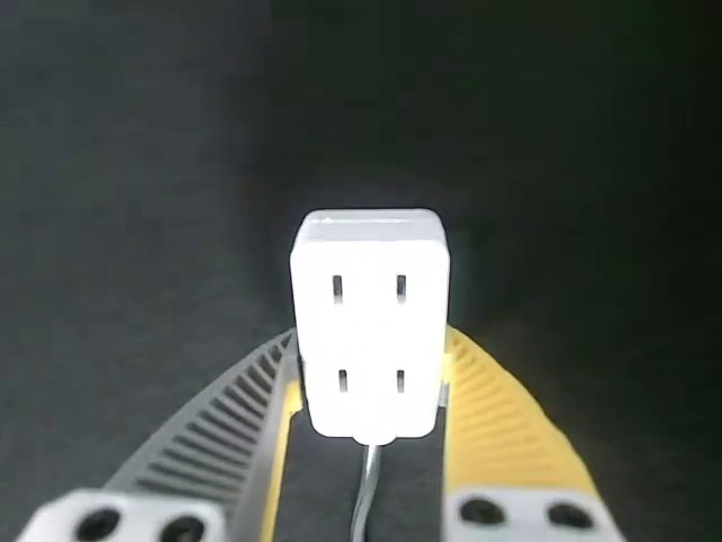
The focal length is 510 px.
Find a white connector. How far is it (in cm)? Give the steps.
Pixel: (369, 270)
Edges: (296, 328), (444, 326)
Size in the image = √((444 - 296)² + (328 - 326)²) = 148 px
Physical size ≈ 3.3 cm
Distance from the camera = focal length · physical size / size in the image = 510 · 3.3 / 148 = 11.4 cm
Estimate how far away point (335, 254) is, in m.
0.11
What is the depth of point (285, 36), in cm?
12.1
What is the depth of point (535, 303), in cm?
14.7
